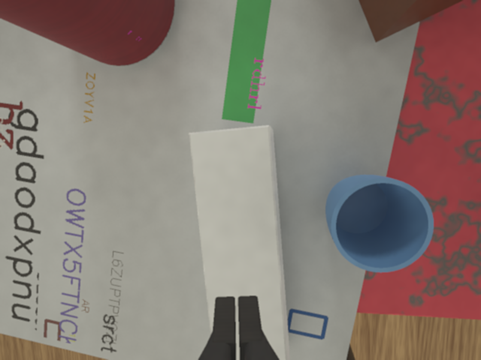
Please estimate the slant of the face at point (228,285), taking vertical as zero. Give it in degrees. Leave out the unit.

90

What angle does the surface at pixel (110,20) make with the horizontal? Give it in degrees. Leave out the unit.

90

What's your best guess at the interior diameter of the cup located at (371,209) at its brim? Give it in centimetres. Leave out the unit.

4

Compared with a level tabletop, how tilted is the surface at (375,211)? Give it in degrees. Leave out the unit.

0

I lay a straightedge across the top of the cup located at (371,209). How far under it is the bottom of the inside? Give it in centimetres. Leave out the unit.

4

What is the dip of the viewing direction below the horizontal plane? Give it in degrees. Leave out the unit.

79

